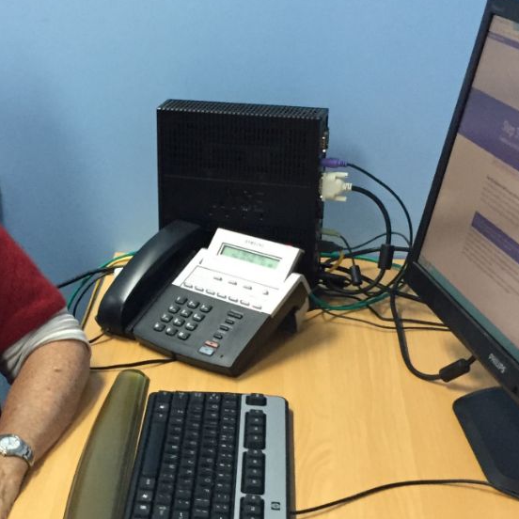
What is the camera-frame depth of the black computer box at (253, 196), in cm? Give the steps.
Opposite edges: (309, 106), (310, 280)
True size parallel to the image plane ≈ 25.9 cm
Apparent size = sqrt((310 - 309)^2 + (280 - 106)^2) = 174 px
Focal length ≈ 920 px
Depth = focal length * true size / apparent size = 920 * 25.9 / 174 = 136.9 cm
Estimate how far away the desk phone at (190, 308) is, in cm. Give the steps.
Opposite edges: (117, 273), (296, 324)
True size parallel to the image plane ≈ 26.2 cm
Apparent size = sqrt((296 - 117)^2 + (324 - 273)^2) = 186 px
Depth = focal length * true size / apparent size = 920 * 26.2 / 186 = 129.6 cm
